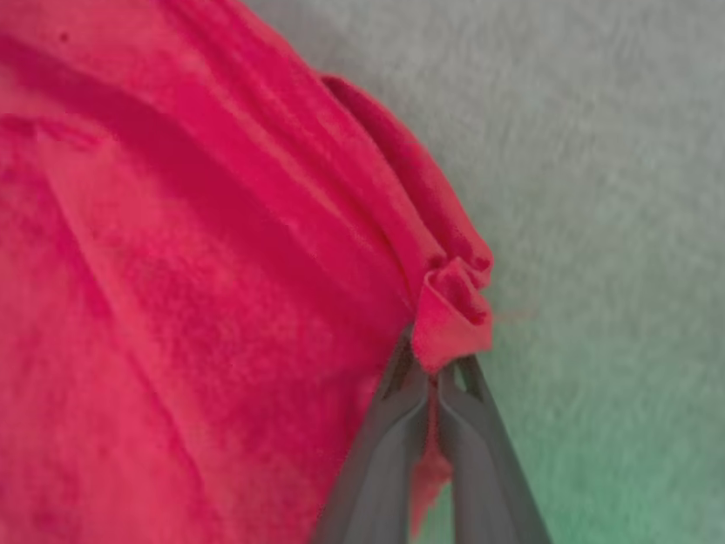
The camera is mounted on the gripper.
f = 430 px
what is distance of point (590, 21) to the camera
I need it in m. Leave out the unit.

0.109

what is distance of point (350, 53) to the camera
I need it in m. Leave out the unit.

0.116

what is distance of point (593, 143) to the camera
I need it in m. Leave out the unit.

0.106

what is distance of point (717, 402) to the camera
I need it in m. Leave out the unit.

0.099

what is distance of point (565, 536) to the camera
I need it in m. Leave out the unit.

0.104

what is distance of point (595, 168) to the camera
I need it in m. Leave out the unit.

0.105

